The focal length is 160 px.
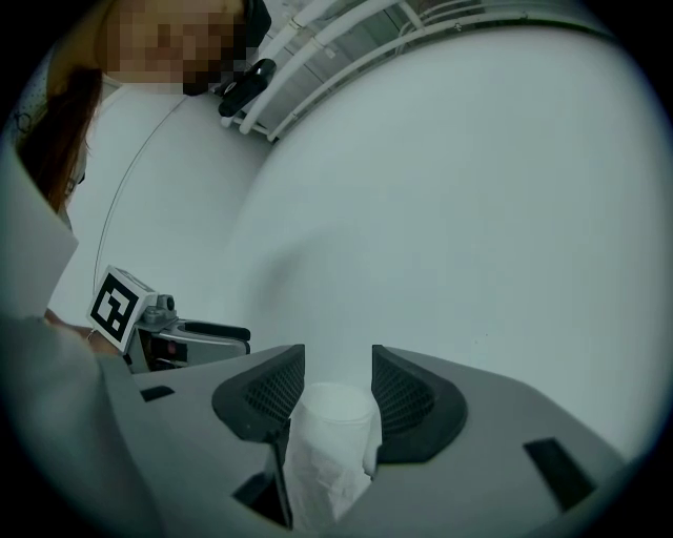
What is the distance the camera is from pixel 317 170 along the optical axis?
0.361 meters

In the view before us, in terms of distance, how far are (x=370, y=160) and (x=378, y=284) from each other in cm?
21.7

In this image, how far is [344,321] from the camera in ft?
0.588

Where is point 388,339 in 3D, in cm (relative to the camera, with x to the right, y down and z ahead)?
(5.0, 6.9, 14.0)

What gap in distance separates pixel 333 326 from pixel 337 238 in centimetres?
12.4

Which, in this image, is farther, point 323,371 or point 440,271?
point 323,371

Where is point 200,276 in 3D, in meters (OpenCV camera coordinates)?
(-0.833, 0.055, 0.798)

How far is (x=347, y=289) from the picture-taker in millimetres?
191

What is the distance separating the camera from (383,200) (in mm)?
196

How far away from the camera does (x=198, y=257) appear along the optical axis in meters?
0.800

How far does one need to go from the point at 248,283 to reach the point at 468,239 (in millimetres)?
477

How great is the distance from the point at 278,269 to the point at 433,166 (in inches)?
12.59

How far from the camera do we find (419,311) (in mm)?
131

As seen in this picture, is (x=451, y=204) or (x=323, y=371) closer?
(x=451, y=204)

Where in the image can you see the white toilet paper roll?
[329,448]

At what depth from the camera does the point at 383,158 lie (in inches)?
8.75

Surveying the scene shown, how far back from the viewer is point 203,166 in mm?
809

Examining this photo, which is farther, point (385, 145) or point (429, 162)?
point (385, 145)
